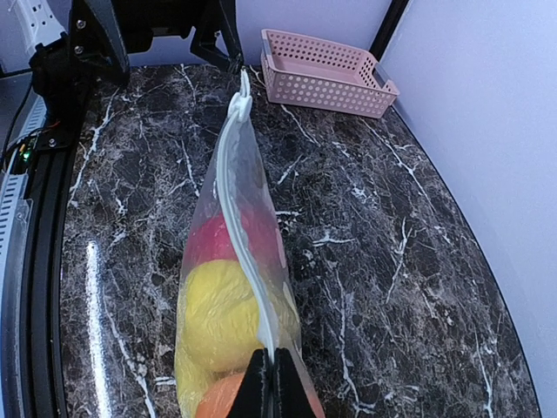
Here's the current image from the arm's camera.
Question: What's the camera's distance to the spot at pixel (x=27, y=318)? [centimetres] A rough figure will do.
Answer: 26 cm

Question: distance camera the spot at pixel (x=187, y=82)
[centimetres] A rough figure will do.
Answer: 56 cm

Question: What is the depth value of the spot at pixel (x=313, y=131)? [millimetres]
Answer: 555 mm

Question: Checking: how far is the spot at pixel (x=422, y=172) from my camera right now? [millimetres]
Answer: 571 mm

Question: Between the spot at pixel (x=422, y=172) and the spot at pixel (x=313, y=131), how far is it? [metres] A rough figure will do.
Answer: 0.25 m

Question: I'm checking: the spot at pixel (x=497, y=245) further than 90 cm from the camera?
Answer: no

